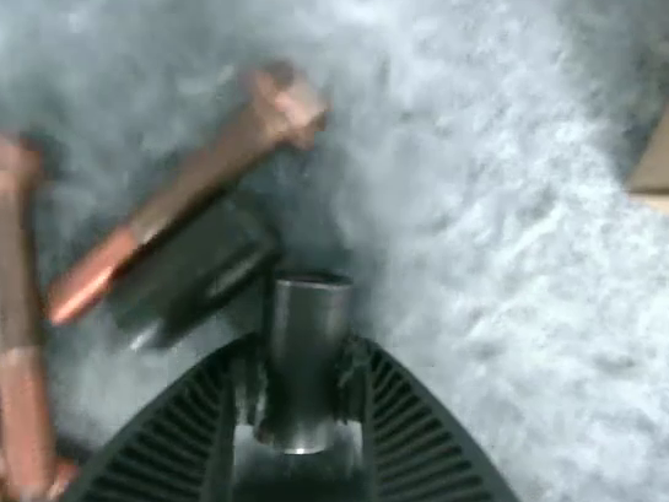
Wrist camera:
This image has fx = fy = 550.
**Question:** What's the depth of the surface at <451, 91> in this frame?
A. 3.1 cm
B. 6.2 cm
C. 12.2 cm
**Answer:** C

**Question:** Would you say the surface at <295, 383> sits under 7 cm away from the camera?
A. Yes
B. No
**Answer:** B

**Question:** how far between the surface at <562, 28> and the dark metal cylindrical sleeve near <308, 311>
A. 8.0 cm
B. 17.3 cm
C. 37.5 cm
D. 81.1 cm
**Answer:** A

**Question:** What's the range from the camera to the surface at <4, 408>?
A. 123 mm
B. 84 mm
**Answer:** A

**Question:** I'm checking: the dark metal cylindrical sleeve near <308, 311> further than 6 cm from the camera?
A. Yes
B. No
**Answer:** A

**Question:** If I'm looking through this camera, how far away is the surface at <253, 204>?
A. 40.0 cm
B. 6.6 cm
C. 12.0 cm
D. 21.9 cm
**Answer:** C

